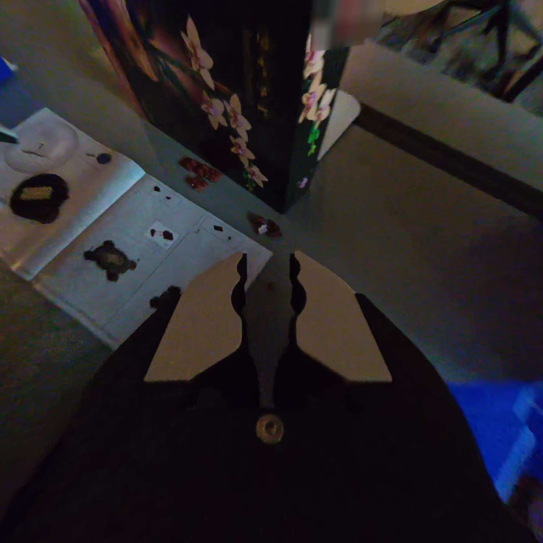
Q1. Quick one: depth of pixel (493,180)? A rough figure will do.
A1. I'd say 31 centimetres.

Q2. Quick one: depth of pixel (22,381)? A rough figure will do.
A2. I'd say 21 centimetres.

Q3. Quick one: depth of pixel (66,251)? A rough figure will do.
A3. I'd say 25 centimetres.

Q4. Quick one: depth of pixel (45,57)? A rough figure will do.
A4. I'd say 36 centimetres.

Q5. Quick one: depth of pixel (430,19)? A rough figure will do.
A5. I'd say 159 centimetres.

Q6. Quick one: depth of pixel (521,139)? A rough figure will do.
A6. I'd say 34 centimetres.

